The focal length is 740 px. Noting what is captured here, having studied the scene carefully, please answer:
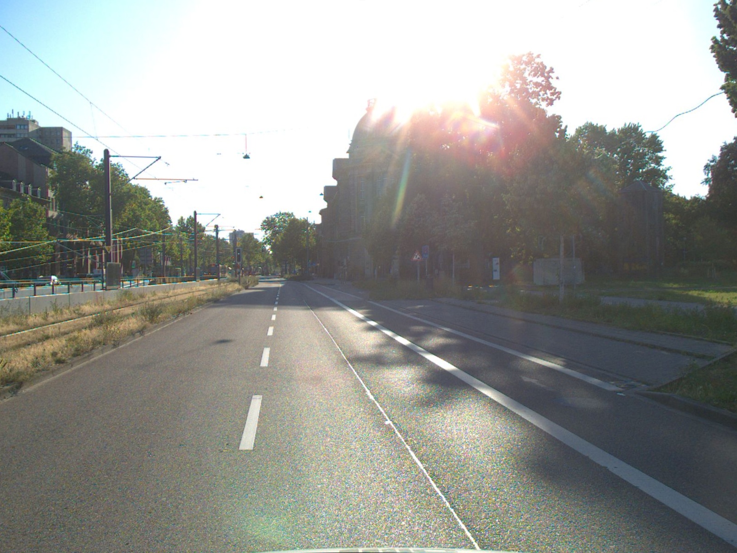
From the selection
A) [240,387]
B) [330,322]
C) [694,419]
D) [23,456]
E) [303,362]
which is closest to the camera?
[23,456]

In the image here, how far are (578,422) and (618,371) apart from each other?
443cm

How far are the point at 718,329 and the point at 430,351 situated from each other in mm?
6460

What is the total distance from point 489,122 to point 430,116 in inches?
531

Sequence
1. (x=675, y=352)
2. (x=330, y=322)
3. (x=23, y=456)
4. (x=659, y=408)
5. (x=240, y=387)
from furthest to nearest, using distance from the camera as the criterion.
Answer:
1. (x=330, y=322)
2. (x=675, y=352)
3. (x=240, y=387)
4. (x=659, y=408)
5. (x=23, y=456)

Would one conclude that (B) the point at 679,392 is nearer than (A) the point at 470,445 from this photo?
No

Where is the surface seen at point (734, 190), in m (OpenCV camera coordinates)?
(38.05, -8.53, 77.92)

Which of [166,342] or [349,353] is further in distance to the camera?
[166,342]

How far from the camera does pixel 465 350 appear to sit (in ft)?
48.9

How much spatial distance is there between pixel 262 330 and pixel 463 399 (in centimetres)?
1115

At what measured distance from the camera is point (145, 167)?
3627 cm

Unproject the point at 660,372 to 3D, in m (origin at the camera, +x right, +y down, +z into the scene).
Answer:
(4.45, 1.40, 11.41)

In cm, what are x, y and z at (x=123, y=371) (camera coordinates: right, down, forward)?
(-374, 139, 1132)

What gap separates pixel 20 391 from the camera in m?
9.34

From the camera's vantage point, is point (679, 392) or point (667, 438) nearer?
point (667, 438)

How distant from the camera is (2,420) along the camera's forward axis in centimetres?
770

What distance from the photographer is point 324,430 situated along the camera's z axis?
738cm

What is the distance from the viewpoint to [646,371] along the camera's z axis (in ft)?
37.4

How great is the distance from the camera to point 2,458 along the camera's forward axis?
242 inches

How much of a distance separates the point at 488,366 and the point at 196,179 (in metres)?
27.3

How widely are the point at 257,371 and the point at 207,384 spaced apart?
5.07 ft

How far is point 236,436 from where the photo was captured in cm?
736

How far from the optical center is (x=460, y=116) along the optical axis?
60.1 meters
